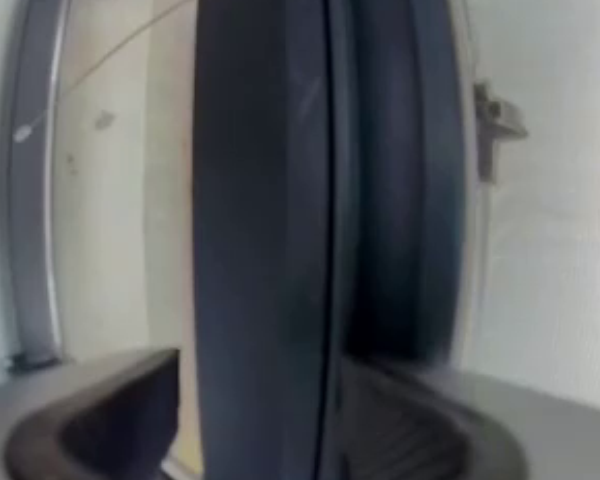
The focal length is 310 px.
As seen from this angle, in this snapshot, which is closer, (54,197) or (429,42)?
(429,42)

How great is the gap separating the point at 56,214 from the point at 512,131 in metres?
0.786

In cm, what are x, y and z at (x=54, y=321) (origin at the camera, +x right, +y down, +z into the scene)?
(-51.3, 19.1, 54.0)

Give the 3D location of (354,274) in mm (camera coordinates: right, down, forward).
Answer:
(21, 13, 118)

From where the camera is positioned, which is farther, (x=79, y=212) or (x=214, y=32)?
(x=79, y=212)

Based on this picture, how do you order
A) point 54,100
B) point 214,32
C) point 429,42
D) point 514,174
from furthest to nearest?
point 54,100
point 514,174
point 214,32
point 429,42

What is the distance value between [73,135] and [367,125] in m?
0.695

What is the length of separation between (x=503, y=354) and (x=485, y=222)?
164 millimetres

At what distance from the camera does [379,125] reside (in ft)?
0.359

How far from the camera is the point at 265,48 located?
11.6cm

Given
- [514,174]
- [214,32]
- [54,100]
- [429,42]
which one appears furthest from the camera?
[54,100]

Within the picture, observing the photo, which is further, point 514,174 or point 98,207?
point 98,207

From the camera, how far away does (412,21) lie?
98 mm

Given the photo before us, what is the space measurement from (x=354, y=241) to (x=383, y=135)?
1.58 inches

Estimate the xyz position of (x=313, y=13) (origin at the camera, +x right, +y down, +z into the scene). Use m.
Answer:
(0.008, -0.087, 0.103)

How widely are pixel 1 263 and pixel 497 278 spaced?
0.842 m

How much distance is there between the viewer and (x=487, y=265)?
36.0 centimetres

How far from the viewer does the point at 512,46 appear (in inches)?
11.89

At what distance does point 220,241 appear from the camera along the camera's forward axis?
0.139m

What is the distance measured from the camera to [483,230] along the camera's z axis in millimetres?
353

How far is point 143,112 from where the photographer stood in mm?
570

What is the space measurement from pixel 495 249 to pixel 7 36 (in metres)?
0.938

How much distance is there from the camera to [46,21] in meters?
0.420
